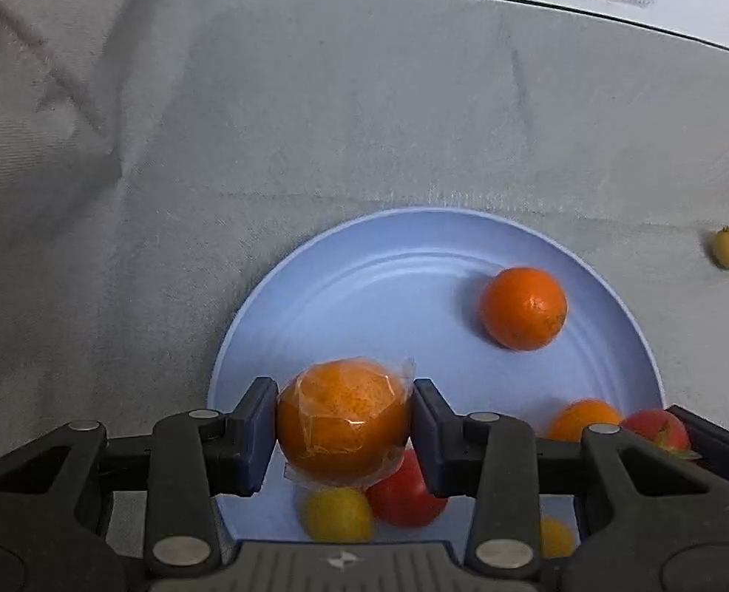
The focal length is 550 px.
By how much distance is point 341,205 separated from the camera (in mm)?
282

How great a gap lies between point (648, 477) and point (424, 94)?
287 mm

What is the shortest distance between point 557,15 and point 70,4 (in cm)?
34.8

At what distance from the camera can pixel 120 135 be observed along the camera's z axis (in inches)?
10.46

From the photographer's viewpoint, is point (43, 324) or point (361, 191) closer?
point (43, 324)

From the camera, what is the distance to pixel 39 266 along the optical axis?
212 millimetres

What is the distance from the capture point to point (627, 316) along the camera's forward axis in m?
0.236

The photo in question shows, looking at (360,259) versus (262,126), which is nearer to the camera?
(360,259)

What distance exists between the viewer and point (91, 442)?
0.092 m

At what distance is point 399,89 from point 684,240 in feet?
0.653

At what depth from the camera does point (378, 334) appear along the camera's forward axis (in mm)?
243

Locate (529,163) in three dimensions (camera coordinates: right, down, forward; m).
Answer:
(0.097, -0.077, 0.307)

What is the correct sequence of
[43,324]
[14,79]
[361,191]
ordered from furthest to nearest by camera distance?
[361,191]
[43,324]
[14,79]

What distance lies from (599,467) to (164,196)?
256mm

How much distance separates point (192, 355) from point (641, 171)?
284mm

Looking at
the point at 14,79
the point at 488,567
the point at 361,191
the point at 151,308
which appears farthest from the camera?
the point at 361,191

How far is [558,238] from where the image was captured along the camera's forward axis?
28.6cm

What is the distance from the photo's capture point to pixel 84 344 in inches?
9.16

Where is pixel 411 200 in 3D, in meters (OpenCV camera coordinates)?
(0.025, -0.050, 0.288)

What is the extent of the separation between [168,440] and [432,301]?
17.3 cm

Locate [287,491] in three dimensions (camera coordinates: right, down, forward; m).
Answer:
(-0.030, 0.078, 0.207)

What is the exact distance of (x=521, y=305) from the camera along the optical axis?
229mm

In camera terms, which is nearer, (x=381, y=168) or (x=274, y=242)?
(x=274, y=242)
